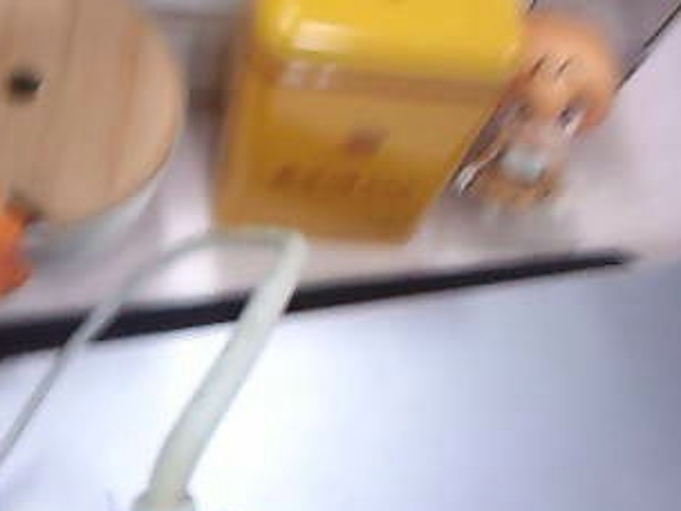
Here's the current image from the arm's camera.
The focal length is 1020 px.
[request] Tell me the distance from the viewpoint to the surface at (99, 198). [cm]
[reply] 31.3
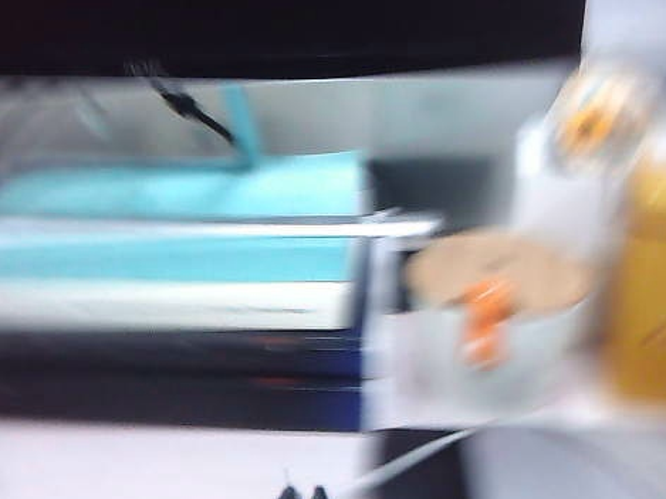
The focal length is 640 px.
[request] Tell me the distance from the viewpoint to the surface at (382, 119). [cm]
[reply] 57.7
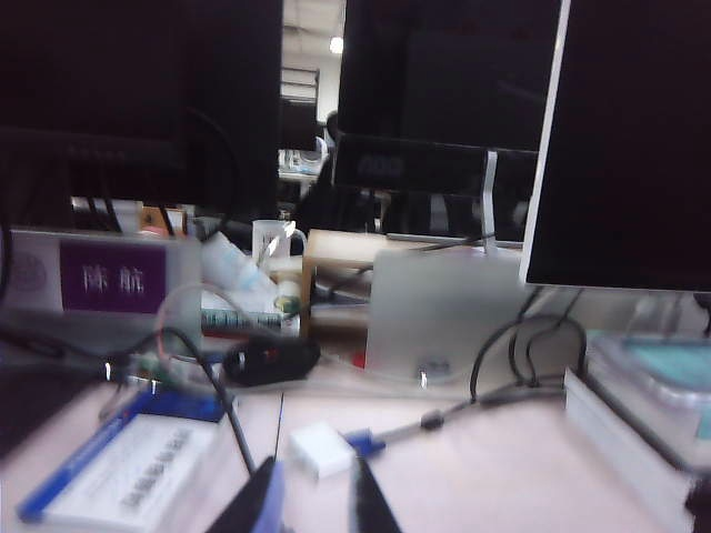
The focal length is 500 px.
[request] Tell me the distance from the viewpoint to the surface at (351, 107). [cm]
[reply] 75.6
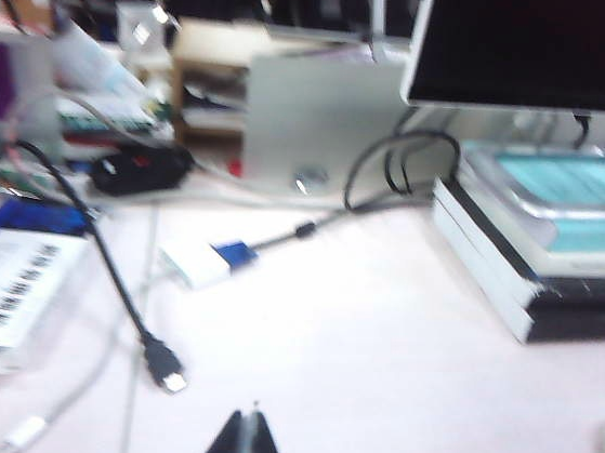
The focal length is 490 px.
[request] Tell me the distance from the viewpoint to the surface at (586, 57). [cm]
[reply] 40.5
